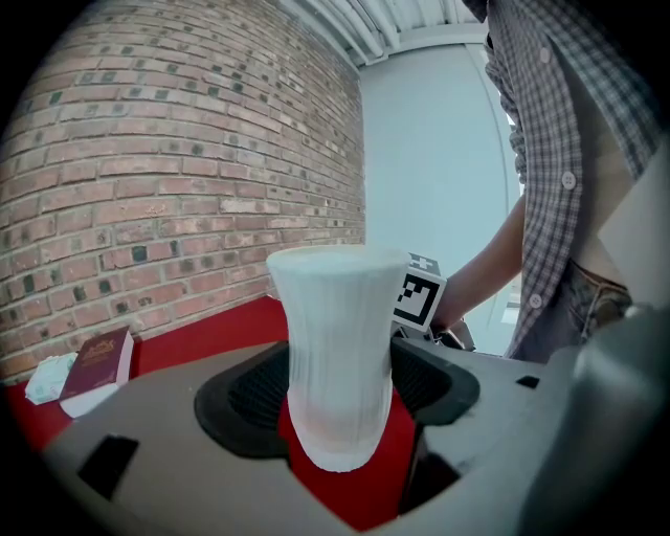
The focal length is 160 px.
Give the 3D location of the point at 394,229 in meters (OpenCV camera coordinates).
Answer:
(0.446, -0.287, 1.189)

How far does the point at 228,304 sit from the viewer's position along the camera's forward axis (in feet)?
1.548

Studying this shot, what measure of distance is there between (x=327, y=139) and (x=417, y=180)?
70.9 cm

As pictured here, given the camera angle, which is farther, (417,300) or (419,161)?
(419,161)

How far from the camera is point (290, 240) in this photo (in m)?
0.673

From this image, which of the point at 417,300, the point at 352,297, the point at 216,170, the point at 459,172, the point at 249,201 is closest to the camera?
the point at 352,297

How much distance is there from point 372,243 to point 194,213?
1.172m

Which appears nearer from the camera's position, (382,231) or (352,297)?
(352,297)

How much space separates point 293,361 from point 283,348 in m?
0.010

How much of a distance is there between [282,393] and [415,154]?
143.3 cm

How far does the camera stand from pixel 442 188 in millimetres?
961

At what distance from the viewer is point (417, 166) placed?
1000 mm

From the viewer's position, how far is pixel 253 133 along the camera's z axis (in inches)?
17.26

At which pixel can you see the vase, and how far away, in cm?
(336, 356), 7.2 cm

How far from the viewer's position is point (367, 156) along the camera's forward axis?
1.135 metres

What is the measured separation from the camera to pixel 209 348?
29.3 centimetres

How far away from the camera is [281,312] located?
0.485m

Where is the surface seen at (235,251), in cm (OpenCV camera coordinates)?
(-34.4, -4.9, 47.8)
